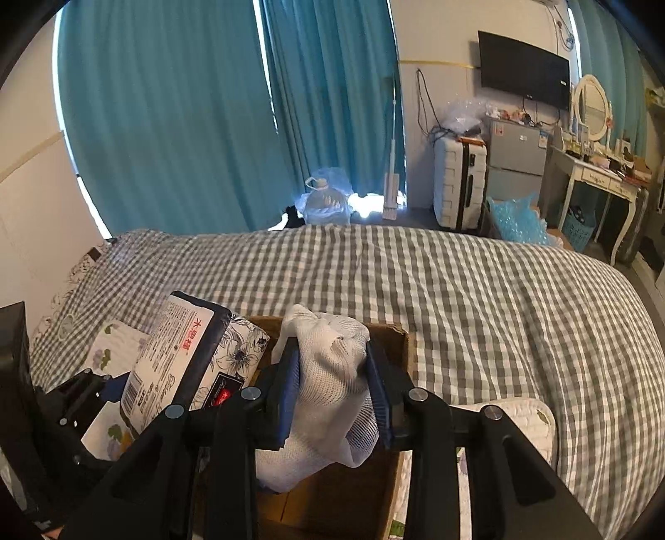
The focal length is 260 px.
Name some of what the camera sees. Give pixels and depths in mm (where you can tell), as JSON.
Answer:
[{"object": "dressing table", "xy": [599, 179]}, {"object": "white sock", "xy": [328, 399], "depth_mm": 107}, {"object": "cardboard box", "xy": [399, 337], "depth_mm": 178}, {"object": "grey checked blanket", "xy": [478, 291], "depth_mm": 316}, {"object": "suitcase", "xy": [459, 183], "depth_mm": 1309}]

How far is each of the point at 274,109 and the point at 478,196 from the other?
1.59m

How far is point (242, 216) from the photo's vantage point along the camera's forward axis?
1.50 m

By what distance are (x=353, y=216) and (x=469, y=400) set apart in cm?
183.8

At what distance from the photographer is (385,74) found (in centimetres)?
137.3

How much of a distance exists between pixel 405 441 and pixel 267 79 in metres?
2.14

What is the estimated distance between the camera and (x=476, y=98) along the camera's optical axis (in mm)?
1200

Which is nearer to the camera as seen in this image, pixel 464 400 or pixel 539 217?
pixel 464 400

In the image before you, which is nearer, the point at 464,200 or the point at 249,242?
the point at 249,242

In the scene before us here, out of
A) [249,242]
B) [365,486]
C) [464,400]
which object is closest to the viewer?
[365,486]

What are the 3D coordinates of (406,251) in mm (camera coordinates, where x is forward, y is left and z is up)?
(374, -113, 41)

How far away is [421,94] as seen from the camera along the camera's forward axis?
4.404ft

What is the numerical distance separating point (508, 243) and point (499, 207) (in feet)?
3.19

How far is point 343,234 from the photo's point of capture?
1.368ft

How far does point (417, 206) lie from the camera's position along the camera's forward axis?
1920mm

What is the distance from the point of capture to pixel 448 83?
1212mm

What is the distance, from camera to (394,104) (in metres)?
1.50

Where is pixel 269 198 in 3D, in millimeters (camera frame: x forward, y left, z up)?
(1741, 439, 574)
